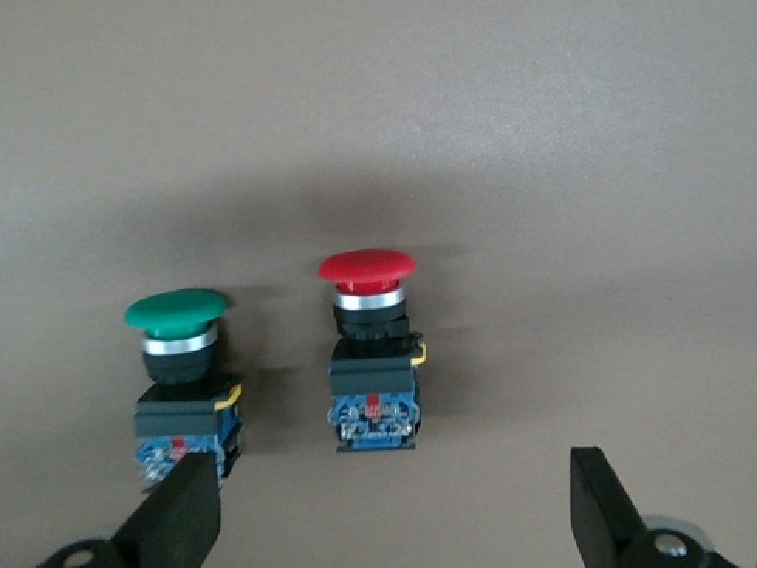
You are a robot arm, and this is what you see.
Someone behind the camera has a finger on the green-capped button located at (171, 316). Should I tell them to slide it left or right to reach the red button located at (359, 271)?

right

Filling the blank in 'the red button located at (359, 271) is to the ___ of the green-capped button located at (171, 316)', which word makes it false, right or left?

left

